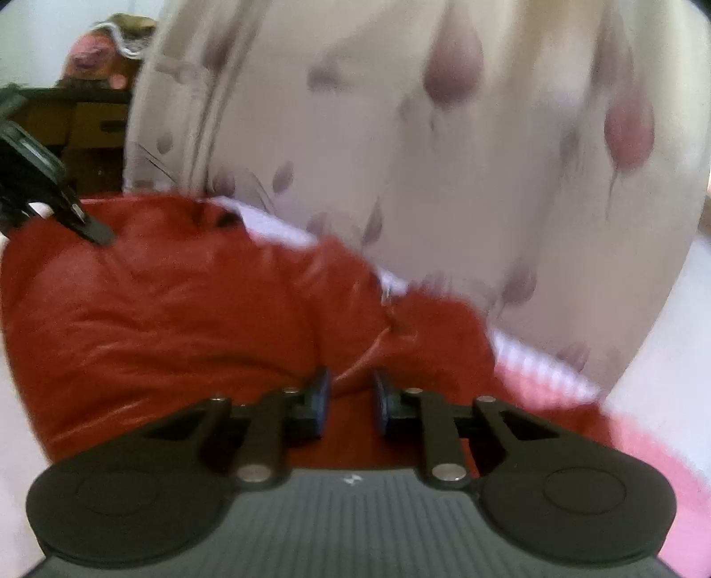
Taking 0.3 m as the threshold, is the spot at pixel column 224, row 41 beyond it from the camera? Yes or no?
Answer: yes
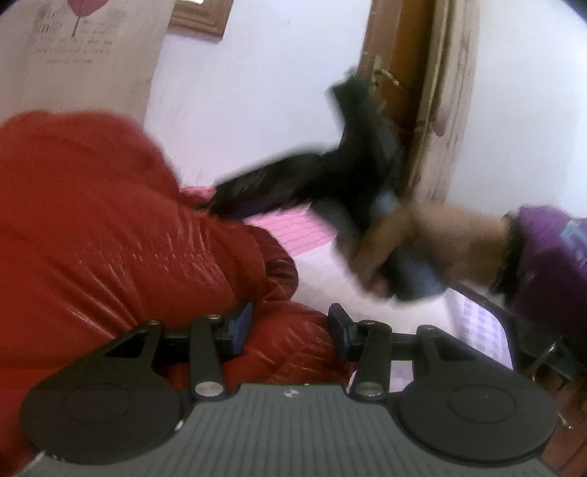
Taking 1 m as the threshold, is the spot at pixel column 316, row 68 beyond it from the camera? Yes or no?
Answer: no
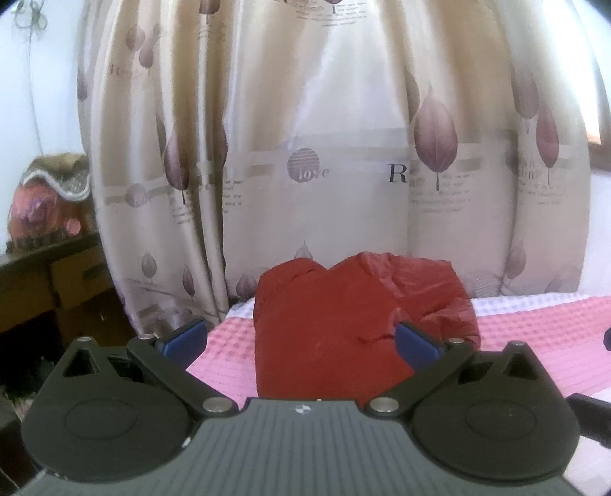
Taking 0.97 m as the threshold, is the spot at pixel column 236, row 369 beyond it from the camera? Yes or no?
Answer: no
